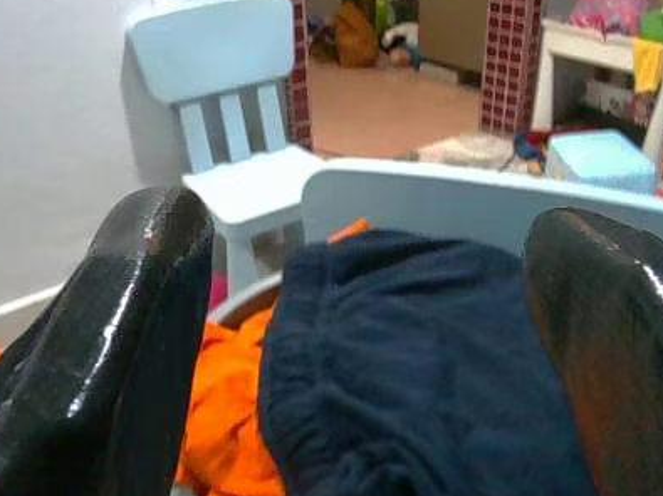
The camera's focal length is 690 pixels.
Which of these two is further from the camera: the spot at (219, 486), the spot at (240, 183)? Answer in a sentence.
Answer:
In this photo, of the spot at (219, 486) and the spot at (240, 183), the more distant one is the spot at (240, 183).
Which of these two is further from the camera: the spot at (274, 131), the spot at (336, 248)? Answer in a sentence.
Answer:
In this photo, of the spot at (274, 131) and the spot at (336, 248), the more distant one is the spot at (274, 131).
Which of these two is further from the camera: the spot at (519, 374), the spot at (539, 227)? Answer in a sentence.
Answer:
In this photo, of the spot at (519, 374) and the spot at (539, 227), the more distant one is the spot at (519, 374).
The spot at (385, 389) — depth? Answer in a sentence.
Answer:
The spot at (385, 389) sits 38.8 cm from the camera.
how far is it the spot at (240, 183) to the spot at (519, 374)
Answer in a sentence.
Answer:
Taking depth into account, the spot at (240, 183) and the spot at (519, 374) are 108.3 cm apart.
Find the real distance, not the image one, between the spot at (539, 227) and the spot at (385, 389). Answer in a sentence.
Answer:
The actual distance between the spot at (539, 227) and the spot at (385, 389) is close to 29.7 cm.
